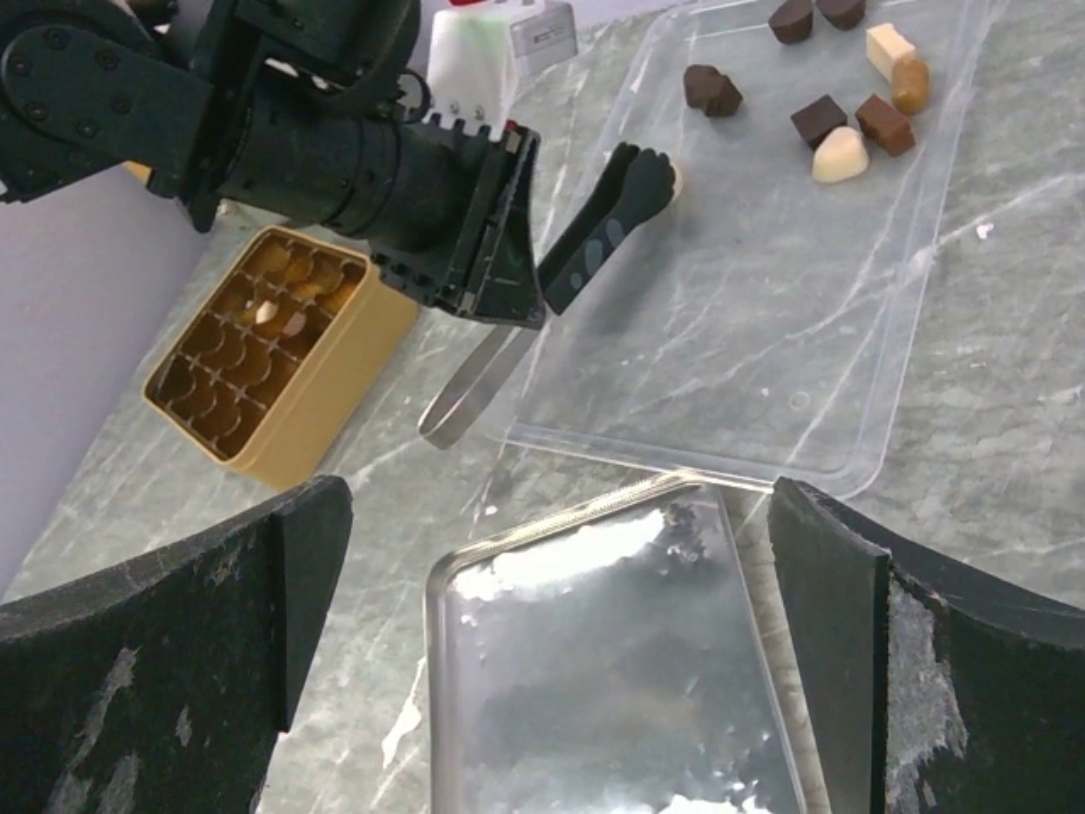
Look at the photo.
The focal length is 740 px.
Between the golden-tan rectangular compartment box and the metal tray at column 606, row 702, the object deeper in the scene is the golden-tan rectangular compartment box.
Measured from the camera, the chocolate at column 885, row 126 is 0.420 m away.
From the image, the width of the golden-tan rectangular compartment box is estimated at 0.182 m.
